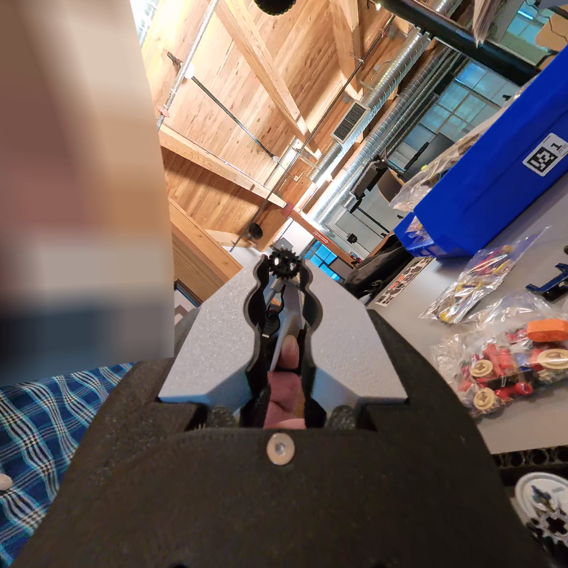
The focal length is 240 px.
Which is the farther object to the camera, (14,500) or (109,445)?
(14,500)

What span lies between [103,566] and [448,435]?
0.07 m

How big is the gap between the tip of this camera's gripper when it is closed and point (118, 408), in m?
0.11

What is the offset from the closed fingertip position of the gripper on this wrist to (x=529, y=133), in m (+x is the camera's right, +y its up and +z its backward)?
(0.295, 0.166, -0.134)

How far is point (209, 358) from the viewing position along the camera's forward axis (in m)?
0.07

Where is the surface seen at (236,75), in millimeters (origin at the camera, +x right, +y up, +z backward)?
(-572, 2500, -2855)

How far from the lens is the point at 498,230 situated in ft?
1.02

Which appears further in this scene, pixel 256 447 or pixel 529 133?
pixel 529 133

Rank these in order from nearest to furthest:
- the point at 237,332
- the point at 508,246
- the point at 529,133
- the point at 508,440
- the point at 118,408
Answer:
the point at 118,408
the point at 237,332
the point at 508,440
the point at 508,246
the point at 529,133

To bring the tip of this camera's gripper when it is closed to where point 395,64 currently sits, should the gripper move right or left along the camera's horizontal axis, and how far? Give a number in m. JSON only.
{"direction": "right", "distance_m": 1.893}

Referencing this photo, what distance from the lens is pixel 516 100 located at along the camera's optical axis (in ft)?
0.93

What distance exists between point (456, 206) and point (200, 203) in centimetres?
422.7

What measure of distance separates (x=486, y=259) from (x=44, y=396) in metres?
0.43

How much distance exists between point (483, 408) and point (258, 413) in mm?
120

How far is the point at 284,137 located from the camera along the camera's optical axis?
437.8 cm

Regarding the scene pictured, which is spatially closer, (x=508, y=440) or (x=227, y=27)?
(x=508, y=440)

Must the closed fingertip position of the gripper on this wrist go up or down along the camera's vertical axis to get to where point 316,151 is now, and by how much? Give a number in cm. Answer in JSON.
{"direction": "up", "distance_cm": 267.4}

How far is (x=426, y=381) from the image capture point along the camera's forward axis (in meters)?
0.07

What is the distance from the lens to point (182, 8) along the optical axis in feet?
6.77

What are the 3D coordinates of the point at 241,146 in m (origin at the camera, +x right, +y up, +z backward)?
(-0.671, 2.163, -3.742)

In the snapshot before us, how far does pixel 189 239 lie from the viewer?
2.621 feet

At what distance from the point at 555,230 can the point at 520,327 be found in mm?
144

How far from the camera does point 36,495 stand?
0.14 metres

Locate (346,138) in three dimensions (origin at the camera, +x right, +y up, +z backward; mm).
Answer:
(1135, 2651, -4345)

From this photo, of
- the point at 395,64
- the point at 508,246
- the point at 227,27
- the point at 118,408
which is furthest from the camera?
the point at 395,64

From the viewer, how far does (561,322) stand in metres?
0.12

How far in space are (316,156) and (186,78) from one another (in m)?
3.06
